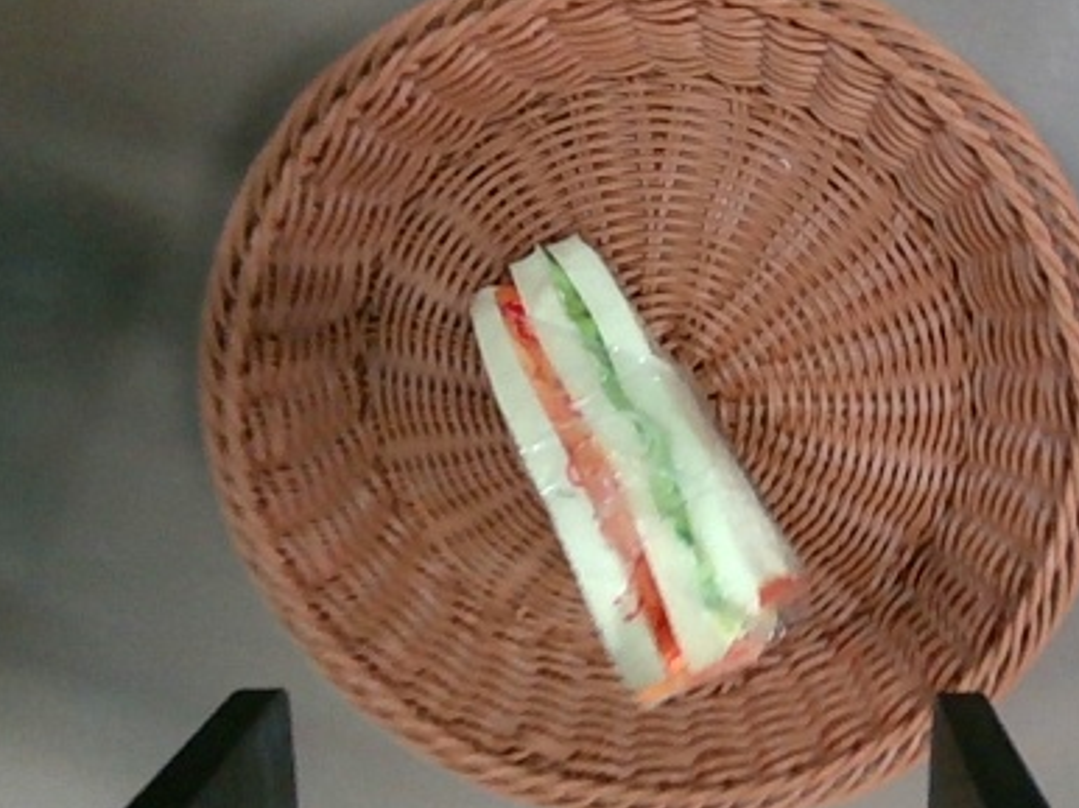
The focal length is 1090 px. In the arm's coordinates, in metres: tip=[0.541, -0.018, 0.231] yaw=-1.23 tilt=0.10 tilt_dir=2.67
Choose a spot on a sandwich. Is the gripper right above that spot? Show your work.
Sandwich: pixel (635, 490)
Going straight down, the gripper lands at: (696, 407)
Offset right in the picture ~ -0.015 m
Offset up in the picture ~ -0.017 m
Picture right, in the arm's axes = (cos(yaw), sin(yaw)) = (cos(-1.23), sin(-1.23)) = (0.334, -0.942)
Picture up, in the arm's axes = (-sin(yaw), cos(yaw)) = (0.942, 0.334)
Move = offset right * picture right + offset up * picture up = -0.015 * (0.334, -0.942) + (-0.017) * (0.942, 0.334) = (-0.021, 0.008) m
Goal = tip + move = (0.541, -0.018) + (-0.021, 0.008) = (0.520, -0.010) m
Distance to move = sqrt((-0.021)**2 + 0.008**2) = 0.022 m
Lined up (within 0.02 m)? 0.022 >= 0.02, so no
